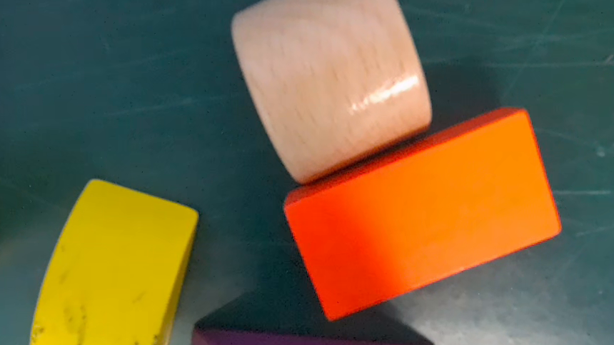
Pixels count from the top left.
Question: If the red-orange block at (x=447, y=204) were pushed directly away from the centre of the photo, which way would it move in the image, left or right?
Answer: right

Question: Looking through the back of a transparency of this image, is the red-orange block at (x=447, y=204) on the right or left of the yellow-green oblong block at (x=118, y=261)?
Answer: left

